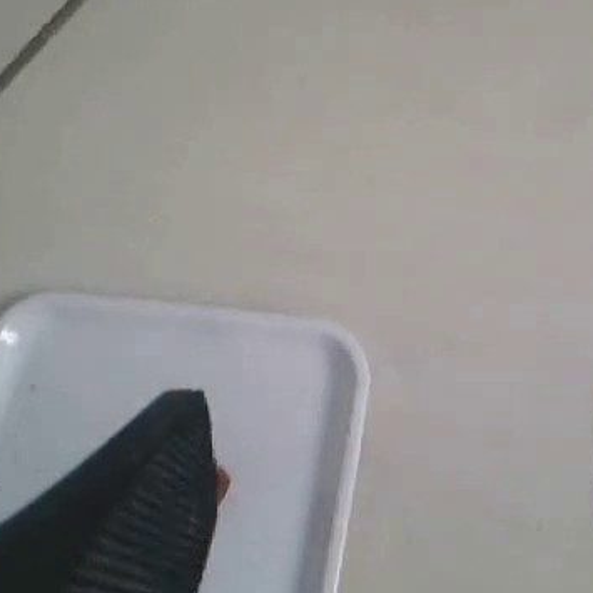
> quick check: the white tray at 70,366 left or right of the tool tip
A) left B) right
A
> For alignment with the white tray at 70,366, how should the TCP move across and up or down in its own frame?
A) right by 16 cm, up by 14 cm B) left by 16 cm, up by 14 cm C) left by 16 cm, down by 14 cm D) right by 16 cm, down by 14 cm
C
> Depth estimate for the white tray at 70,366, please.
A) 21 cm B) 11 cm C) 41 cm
C
